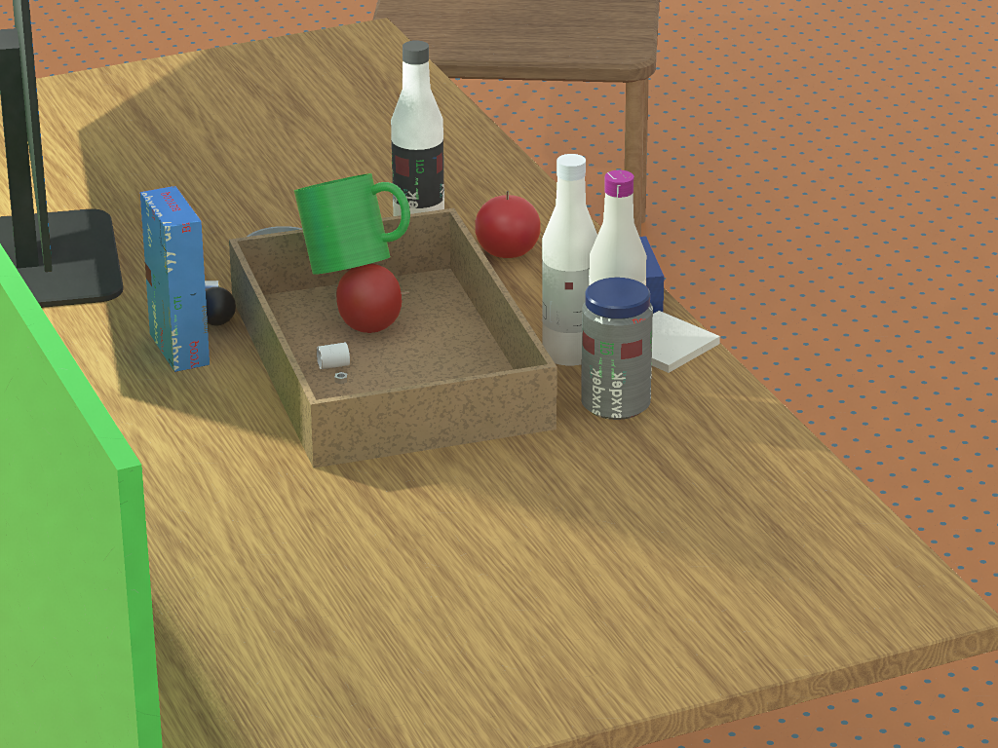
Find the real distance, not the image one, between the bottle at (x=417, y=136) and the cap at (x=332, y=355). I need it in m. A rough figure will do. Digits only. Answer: 0.3
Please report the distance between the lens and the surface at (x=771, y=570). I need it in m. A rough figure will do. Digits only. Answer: 2.9
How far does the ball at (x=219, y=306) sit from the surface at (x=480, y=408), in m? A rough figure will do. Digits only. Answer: 0.4
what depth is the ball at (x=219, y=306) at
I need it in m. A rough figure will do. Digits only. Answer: 3.3
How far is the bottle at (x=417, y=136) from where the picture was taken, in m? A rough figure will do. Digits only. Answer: 3.5
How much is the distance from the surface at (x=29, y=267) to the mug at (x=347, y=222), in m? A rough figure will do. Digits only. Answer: 0.4
